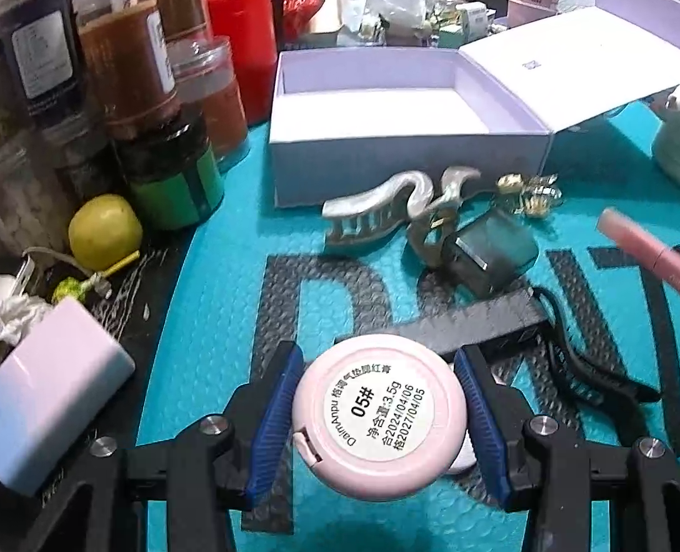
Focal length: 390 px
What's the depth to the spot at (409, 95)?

~0.42 meters

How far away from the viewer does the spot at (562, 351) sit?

~0.18 meters

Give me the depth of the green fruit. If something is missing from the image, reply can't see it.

~0.23 meters

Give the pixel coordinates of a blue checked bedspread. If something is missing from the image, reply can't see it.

can't see it

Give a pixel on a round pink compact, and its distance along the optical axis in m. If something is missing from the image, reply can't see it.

(379, 415), 0.10 meters

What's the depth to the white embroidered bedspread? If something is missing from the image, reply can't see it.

can't see it

